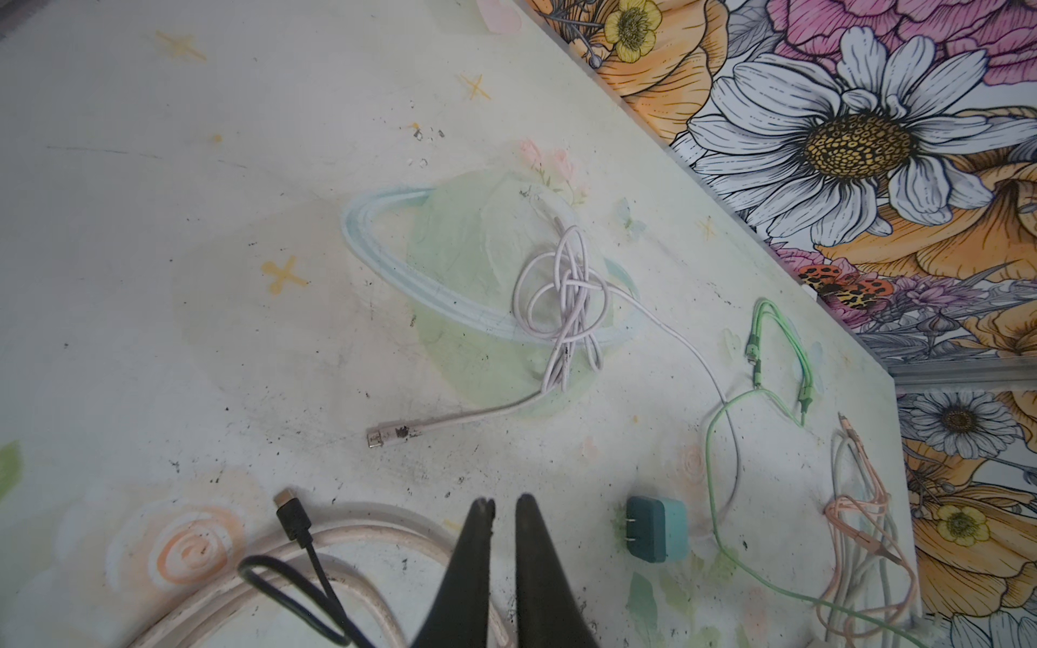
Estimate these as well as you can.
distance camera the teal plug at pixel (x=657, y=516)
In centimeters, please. about 28.4 cm
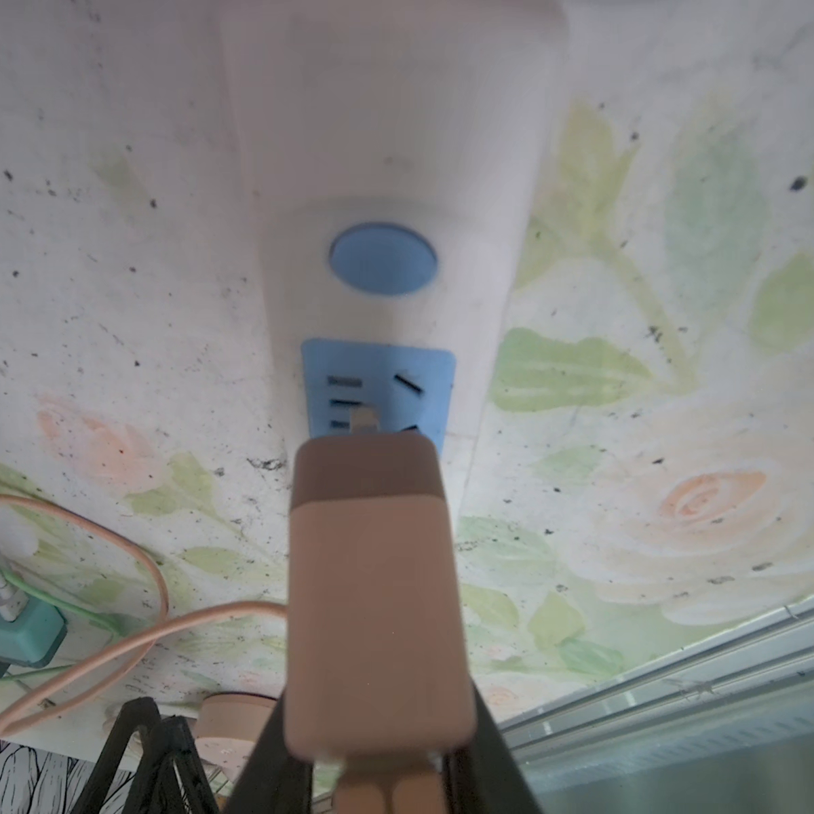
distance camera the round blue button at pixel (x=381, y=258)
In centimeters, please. about 8.4 cm
